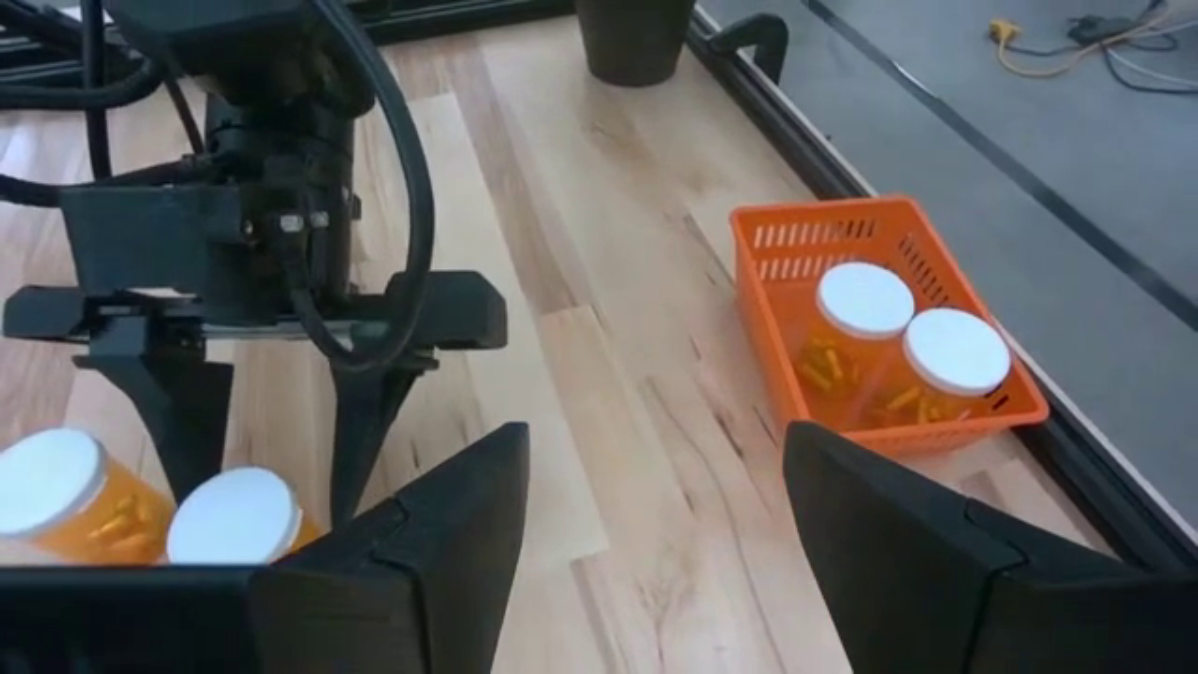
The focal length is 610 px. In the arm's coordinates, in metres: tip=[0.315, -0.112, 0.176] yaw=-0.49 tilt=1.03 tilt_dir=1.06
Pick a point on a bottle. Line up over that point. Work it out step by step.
Bottle: at (244, 523)
Going straight down, the gripper lands at: (615, 664)
Offset right in the image ≈ -0.144 m
Offset up in the image ≈ 0.036 m
Image right, in the arm's axes = (cos(yaw), sin(yaw)) = (cos(-0.49), sin(-0.49)) = (0.882, -0.471)
Image up, in the arm's axes = (-sin(yaw), cos(yaw)) = (0.471, 0.882)
Move = offset right × image right + offset up × image up = -0.144 × (0.882, -0.471) + 0.036 × (0.471, 0.882) = (-0.110, 0.100) m
Goal = tip + move = (0.315, -0.112) + (-0.110, 0.100) = (0.205, -0.012) m
Distance to move = √((-0.110)² + 0.100²) = 0.149 m
Lined up before moving (within 0.02 m)? 0.149 ≥ 0.02, so no
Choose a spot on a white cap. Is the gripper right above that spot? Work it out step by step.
White cap: at (959, 354)
Going straight down, the gripper lands at: (615, 664)
Offset right in the image ≈ 0.152 m
Offset up in the image ≈ 0.112 m
Image right, in the arm's axes = (cos(yaw), sin(yaw)) = (cos(-0.49), sin(-0.49)) = (0.882, -0.471)
Image up, in the arm's axes = (-sin(yaw), cos(yaw)) = (0.471, 0.882)
Move = offset right × image right + offset up × image up = 0.152 × (0.882, -0.471) + 0.112 × (0.471, 0.882) = (0.187, 0.027) m
Goal = tip + move = (0.315, -0.112) + (0.187, 0.027) = (0.502, -0.085) m
Distance to move = √(0.187² + 0.027²) = 0.189 m
Lined up (within 0.02 m)? 0.189 ≥ 0.02, so no
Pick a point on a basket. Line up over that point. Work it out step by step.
Basket: at (796, 236)
Going straight down, the gripper lands at: (615, 664)
Offset right in the image ≈ 0.109 m
Offset up in the image ≈ 0.223 m
Image right, in the arm's axes = (cos(yaw), sin(yaw)) = (cos(-0.49), sin(-0.49)) = (0.882, -0.471)
Image up, in the arm's axes = (-sin(yaw), cos(yaw)) = (0.471, 0.882)
Move = offset right × image right + offset up × image up = 0.109 × (0.882, -0.471) + 0.223 × (0.471, 0.882) = (0.201, 0.145) m
Goal = tip + move = (0.315, -0.112) + (0.201, 0.145) = (0.516, 0.033) m
Distance to move = √(0.201² + 0.145²) = 0.248 m
Lined up before moving (within 0.02 m)? 0.248 ≥ 0.02, so no
